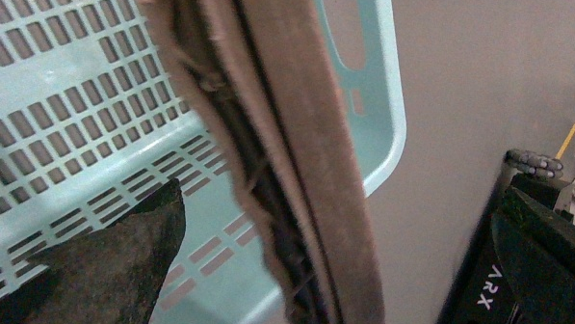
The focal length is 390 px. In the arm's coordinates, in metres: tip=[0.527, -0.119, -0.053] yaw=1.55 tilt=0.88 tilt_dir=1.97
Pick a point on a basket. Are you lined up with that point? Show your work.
Basket: pixel (97, 129)
Going straight down, the gripper lands at: (37, 90)
Offset right in the picture ≈ 0.037 m
Offset up in the picture ≈ -0.034 m
Picture right, in the arm's axes = (cos(yaw), sin(yaw)) = (cos(1.55), sin(1.55)) = (0.021, 1.000)
Picture up, in the arm's axes = (-sin(yaw), cos(yaw)) = (-1.000, 0.021)
Move = offset right · picture right + offset up · picture up = 0.037 · (0.021, 1.000) + (-0.034) · (-1.000, 0.021) = (0.035, 0.036) m
New position = tip + move = (0.527, -0.119) + (0.035, 0.036) = (0.562, -0.083) m
Length of the move = √(0.035² + 0.036²) = 0.050 m
Lined up (within 0.02 m)? 0.050 ≥ 0.02, so no
